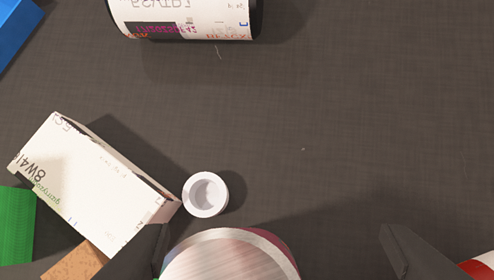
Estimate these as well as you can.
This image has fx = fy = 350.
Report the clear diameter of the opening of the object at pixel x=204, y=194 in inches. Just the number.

0.9

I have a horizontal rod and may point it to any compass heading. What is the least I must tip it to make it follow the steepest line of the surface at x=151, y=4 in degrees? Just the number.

52

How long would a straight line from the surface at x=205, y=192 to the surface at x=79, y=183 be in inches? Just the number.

3.4

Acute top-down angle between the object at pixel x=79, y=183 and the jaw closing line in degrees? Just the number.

36

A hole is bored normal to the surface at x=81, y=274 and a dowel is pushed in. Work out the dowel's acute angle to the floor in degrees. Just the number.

90

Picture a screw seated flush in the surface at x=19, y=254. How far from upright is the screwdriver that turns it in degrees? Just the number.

90

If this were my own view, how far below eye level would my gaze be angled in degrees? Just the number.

75

